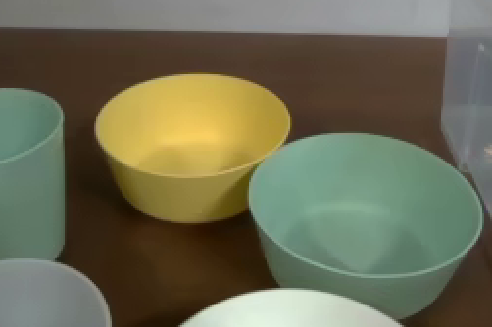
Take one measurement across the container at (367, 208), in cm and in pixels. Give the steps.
Actual span ≈ 11.7 cm
Edges: (249, 186), (470, 250)
Apparent span = √((470 − 249)² + (250 − 186)²) = 230 px
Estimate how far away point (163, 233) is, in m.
0.374
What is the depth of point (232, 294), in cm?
33.6
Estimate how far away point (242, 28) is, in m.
0.625
